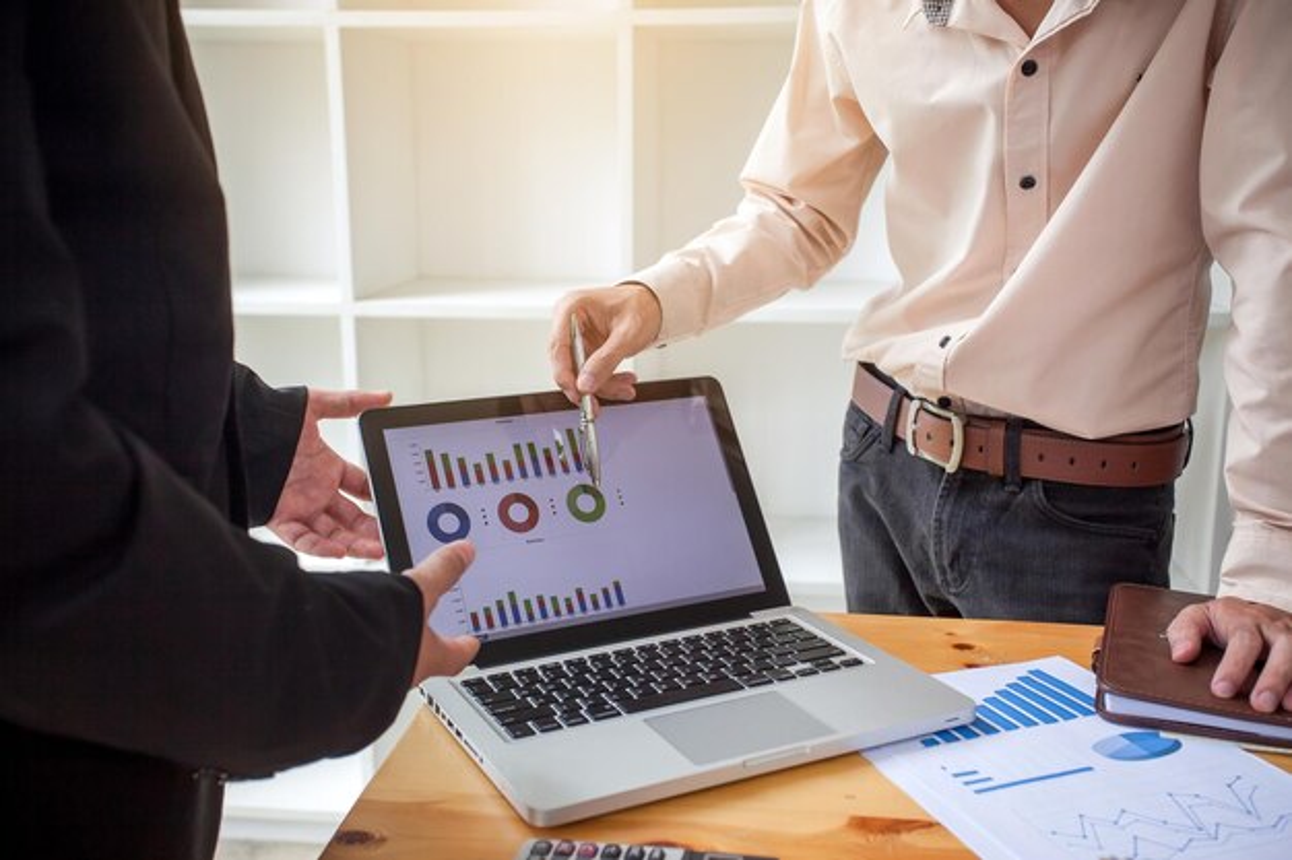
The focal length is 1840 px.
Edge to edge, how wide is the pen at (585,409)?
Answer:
Approximately 0.01 meters.
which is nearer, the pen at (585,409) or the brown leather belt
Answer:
The pen.
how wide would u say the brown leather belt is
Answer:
Approximately 0.04 meters.
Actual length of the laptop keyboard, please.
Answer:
Approximately 0.27 meters.
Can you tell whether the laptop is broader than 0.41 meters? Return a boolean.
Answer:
False
